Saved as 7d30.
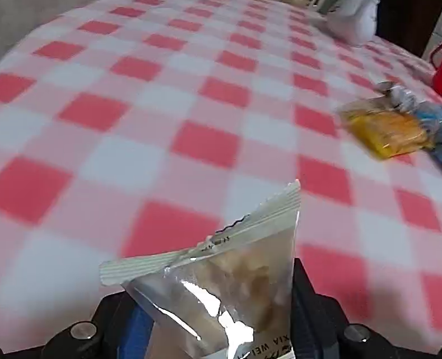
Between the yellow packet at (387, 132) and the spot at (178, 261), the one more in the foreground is the spot at (178, 261).
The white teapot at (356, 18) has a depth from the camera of 678mm.
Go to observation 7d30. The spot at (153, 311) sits 94mm from the camera.
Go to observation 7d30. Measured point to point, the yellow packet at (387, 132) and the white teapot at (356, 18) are 476mm apart.
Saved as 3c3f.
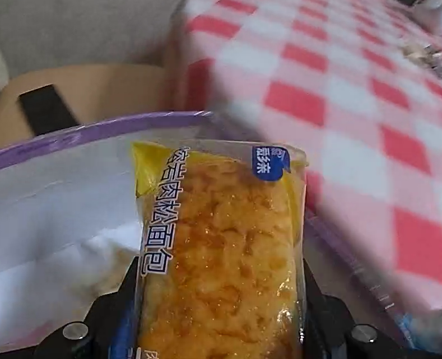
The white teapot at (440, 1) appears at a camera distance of 670mm.
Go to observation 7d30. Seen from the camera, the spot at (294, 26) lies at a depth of 715mm.
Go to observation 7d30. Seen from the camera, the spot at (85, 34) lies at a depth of 420mm.
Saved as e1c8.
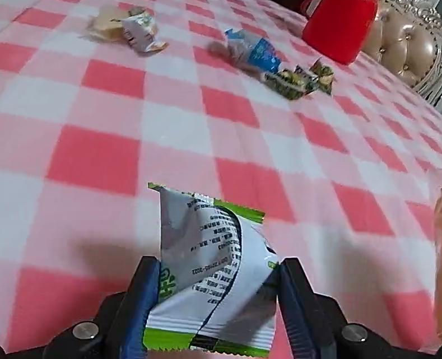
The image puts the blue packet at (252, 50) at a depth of 383mm.
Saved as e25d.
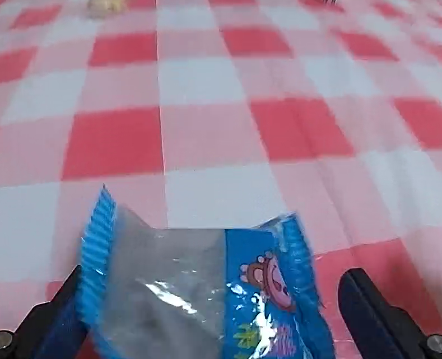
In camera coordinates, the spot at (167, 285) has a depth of 100mm.
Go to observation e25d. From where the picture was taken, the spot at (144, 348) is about 93mm away.
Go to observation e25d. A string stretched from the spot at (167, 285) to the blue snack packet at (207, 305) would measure 14mm.
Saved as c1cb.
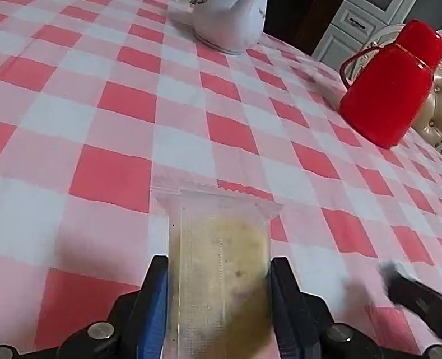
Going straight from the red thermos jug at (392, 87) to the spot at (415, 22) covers 121mm.
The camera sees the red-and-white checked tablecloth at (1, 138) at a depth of 200mm.
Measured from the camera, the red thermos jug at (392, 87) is 498mm away.
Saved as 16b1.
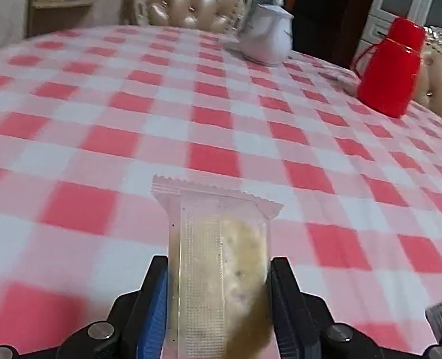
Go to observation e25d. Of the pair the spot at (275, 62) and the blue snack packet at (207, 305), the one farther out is the spot at (275, 62).
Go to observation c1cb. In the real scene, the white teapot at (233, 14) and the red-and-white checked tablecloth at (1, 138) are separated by 398mm, point to point.
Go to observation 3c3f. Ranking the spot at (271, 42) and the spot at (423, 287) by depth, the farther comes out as the spot at (271, 42).
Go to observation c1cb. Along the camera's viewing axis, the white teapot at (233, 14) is 484mm out.
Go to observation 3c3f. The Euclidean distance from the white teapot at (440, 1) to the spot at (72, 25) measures 1072mm.
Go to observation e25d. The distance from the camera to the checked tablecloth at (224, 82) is 219mm.
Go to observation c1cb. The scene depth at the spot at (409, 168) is 543mm.
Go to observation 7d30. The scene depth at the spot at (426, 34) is 1884mm.
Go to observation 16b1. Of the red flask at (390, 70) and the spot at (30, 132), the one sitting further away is the red flask at (390, 70).
